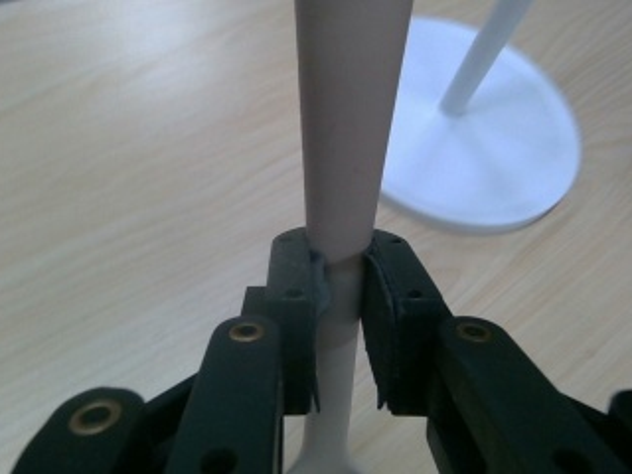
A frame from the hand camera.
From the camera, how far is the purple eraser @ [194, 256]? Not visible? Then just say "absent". absent
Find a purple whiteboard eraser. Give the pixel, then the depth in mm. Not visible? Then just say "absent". absent
In this picture, how far from the camera is the spot at [44, 307]? 228 mm
At which pixel can you see a white stand, and how far away, in mm? Not visible? Then just say "absent". [494, 157], 323 mm
